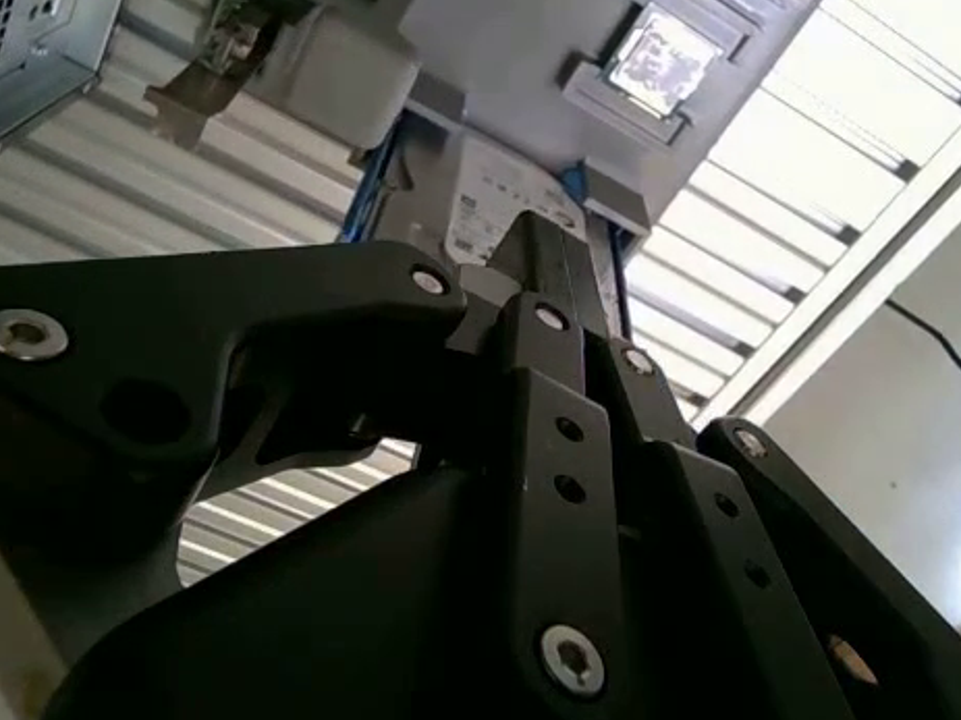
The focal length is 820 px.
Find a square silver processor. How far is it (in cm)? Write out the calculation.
Location: (665, 59)
Edge pixels: (636, 103), (687, 27)
Size in the image = sqrt((687 - 636)^2 + (103 - 27)^2) = 92 px
True size ≈ 3.6 cm
Distance = focal length * true size / size in the image = 820 * 3.6 / 92 = 32.1 cm
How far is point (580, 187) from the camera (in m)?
0.361
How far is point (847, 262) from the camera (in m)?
0.404
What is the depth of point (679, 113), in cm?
35.1
